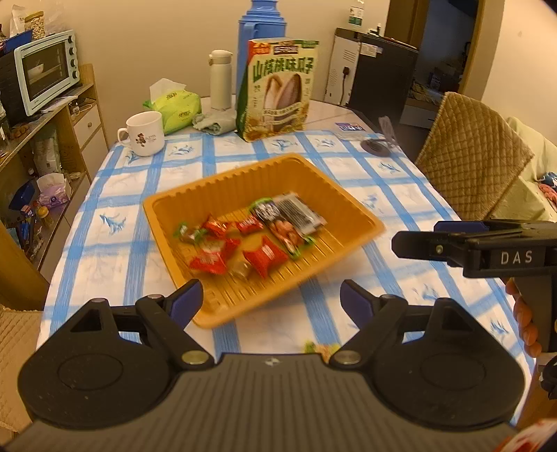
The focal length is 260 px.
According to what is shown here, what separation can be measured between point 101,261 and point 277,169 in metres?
0.323

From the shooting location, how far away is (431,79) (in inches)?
129.04

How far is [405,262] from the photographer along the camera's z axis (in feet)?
1.235

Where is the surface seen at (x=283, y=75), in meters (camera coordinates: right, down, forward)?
(0.026, -0.324, 0.519)

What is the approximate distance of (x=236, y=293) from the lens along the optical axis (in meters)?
0.317

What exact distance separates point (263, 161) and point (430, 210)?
0.367 metres

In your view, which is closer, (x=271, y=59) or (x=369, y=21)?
(x=271, y=59)

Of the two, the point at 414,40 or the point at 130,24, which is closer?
the point at 130,24

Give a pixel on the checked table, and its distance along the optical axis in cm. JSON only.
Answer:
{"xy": [400, 181], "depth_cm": 54.2}

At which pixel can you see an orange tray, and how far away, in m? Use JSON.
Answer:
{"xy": [181, 195], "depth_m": 0.358}

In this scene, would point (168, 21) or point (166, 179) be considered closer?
point (166, 179)

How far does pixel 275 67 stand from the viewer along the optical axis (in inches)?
19.46

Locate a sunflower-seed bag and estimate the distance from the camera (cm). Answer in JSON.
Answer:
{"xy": [279, 87], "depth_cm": 53.5}

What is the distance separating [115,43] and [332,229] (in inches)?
50.69

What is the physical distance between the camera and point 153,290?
307mm

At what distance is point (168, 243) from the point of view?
0.289 metres

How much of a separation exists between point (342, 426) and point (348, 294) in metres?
0.086

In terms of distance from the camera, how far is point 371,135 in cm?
70.3

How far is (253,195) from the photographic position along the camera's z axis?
16.90 inches

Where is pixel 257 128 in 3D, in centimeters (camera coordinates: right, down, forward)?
(-3.5, -21.5, 58.5)
